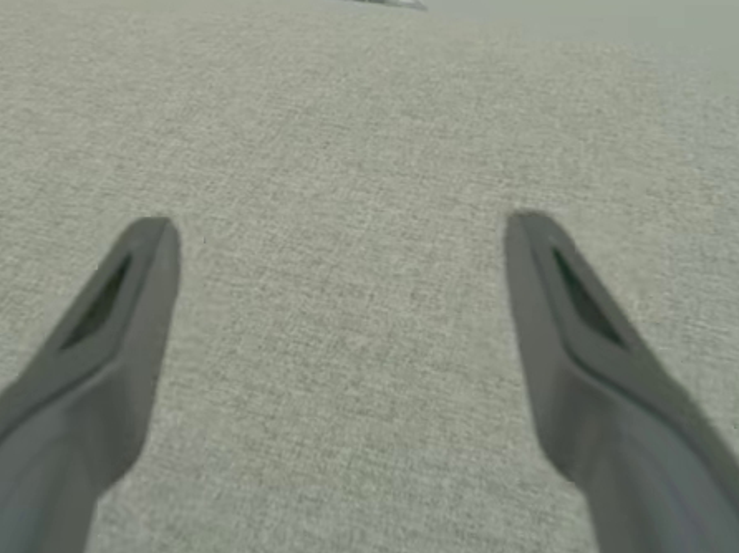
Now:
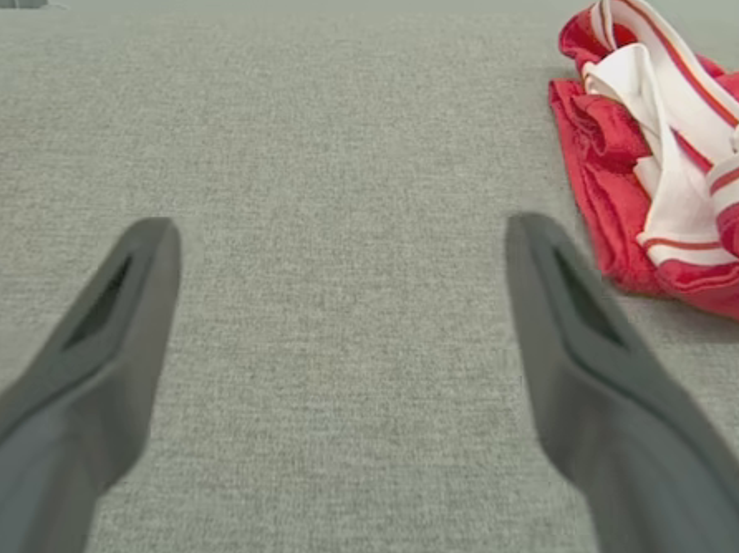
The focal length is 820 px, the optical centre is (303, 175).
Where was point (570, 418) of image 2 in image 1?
on the gripper
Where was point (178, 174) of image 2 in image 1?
[695, 275]
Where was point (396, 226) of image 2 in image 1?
out of view
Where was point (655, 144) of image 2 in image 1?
out of view
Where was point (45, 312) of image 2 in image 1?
hidden
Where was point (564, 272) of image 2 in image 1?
on the gripper
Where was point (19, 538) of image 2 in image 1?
on the gripper
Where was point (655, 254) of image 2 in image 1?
out of view
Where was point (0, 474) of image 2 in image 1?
on the gripper
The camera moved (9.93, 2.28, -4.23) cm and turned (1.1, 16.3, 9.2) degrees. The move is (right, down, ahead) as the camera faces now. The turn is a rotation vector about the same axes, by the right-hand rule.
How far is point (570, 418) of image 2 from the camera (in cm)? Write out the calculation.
Same point in image 1: it moves with the camera, so can't triangulate
Depth ≈ 8.2 cm
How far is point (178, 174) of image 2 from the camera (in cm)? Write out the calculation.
Same point in image 1: (695, 275)
Lens distortion: small
Without the rotation = (695, 275) rotated by (-1.1, -16.3, -9.2) degrees = (449, 241)
Shift in x = 449 − 178 = 271 px
Pixels from centre = 449 − 303 = 146 px
Depth = (focal length × move right − pixels from centre × move ahead) / shift = (820 × 9.93 − 146 × (-4.23)) / 271 = (8142.6 − (-617.58)) / 271 = 8760.18 / 271 = 32.3 cm
